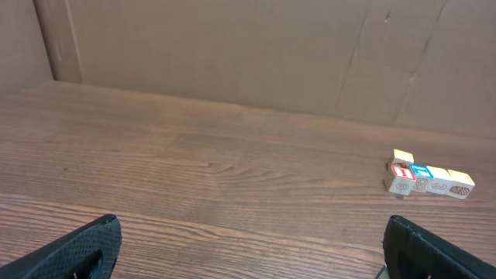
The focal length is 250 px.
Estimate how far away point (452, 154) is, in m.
0.504
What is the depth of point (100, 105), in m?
0.537
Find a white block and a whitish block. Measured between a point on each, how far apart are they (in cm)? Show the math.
White block: pixel (400, 179), depth ≈ 37.0 cm
Whitish block: pixel (460, 189), depth ≈ 38.2 cm
Gap across the image ≈ 10.2 cm
Depth gap = 38.2 - 37.0 = 1.2 cm
Total distance = √(gap across the image² + depth gap²) = √(10.2² + 1.2²) = 10.3 cm
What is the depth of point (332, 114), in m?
0.623
